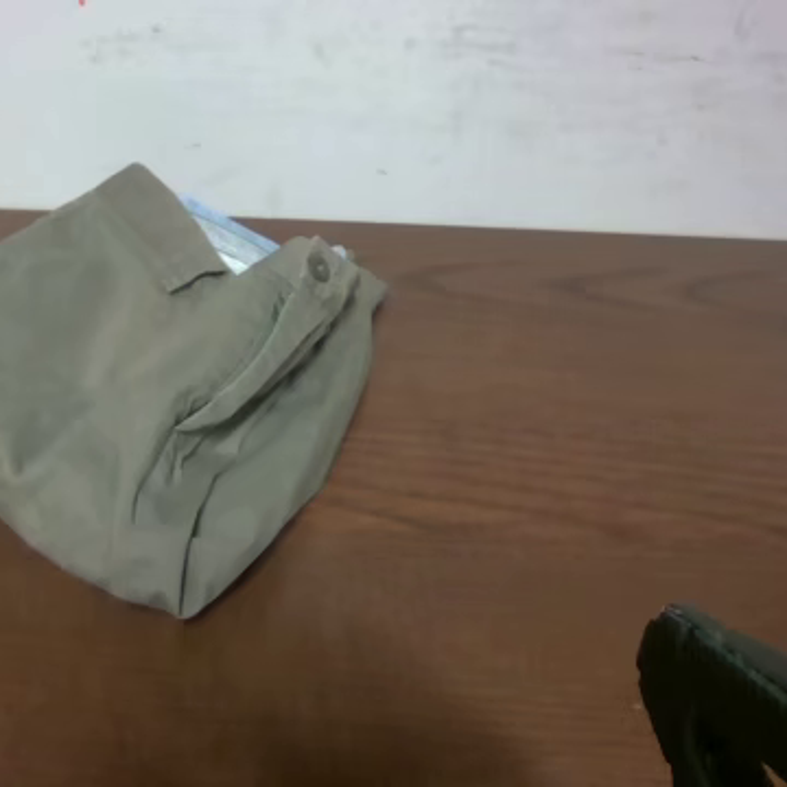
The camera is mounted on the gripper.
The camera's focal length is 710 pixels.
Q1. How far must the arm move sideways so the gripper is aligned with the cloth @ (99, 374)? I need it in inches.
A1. Left by 4.4 inches

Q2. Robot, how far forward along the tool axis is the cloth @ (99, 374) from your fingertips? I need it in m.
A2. 0.269 metres

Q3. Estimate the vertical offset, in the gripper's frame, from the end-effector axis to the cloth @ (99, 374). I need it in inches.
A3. Down by 3.3 inches

